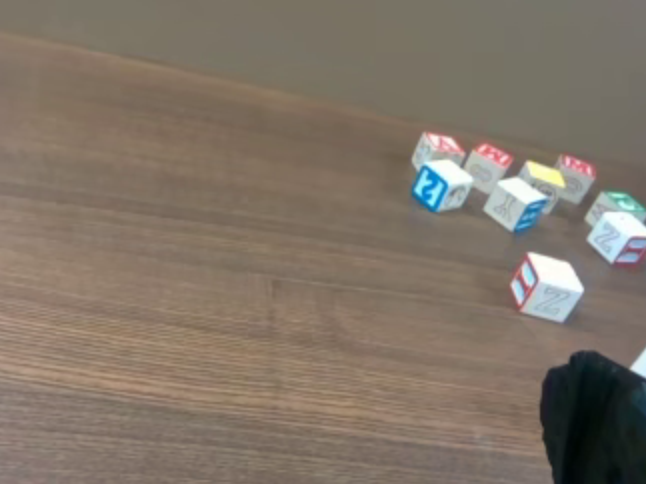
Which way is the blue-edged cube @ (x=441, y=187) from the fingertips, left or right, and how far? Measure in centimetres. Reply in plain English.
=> My estimate is 14.7cm to the right.
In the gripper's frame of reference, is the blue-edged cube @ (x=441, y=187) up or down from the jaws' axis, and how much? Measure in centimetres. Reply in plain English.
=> You'd move 16.9cm down.
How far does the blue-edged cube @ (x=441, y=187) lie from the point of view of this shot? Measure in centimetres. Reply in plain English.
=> It's about 50.2cm away.
